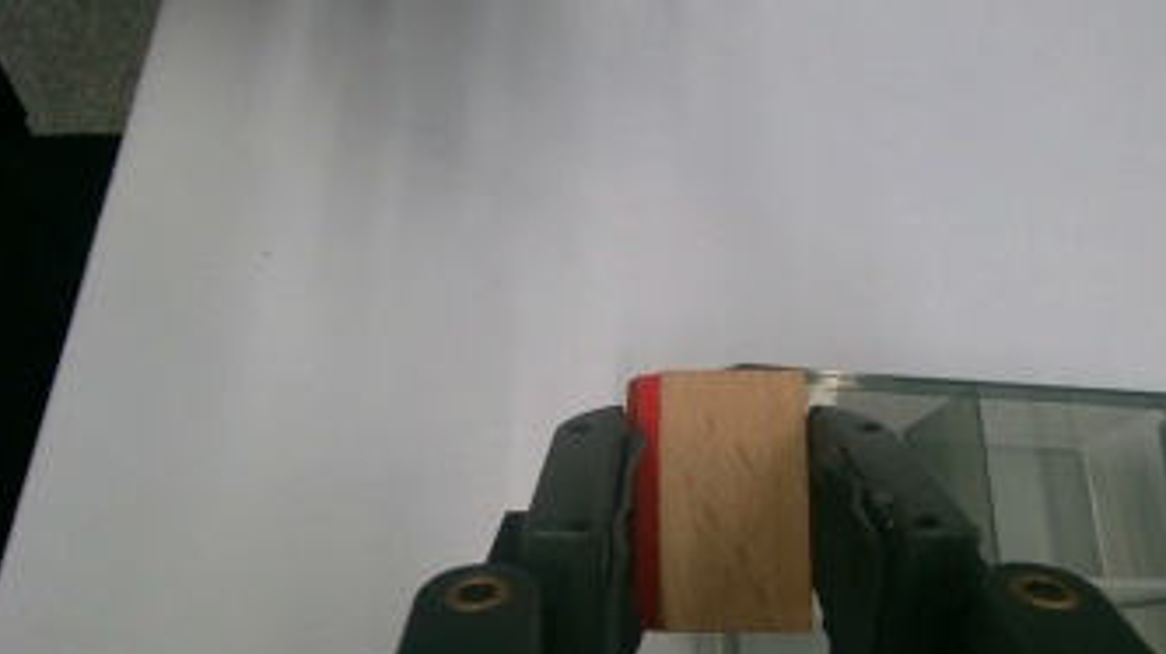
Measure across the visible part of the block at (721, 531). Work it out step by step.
Real size: about 3.0 cm
Edge pixels: (718, 371), (724, 630)
Size in the image = sqrt((724 - 718)^2 + (630 - 371)^2) = 259 px
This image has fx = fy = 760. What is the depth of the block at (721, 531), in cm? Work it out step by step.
Distance from the camera = focal length * real size / size in the image = 760 * 3.0 / 259 = 8.8 cm
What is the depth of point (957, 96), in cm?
27.2
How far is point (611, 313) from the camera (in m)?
0.221
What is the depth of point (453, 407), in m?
0.205
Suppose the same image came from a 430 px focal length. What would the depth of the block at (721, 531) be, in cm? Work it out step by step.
Distance from the camera = focal length * real size / size in the image = 430 * 3.0 / 259 = 5.0 cm
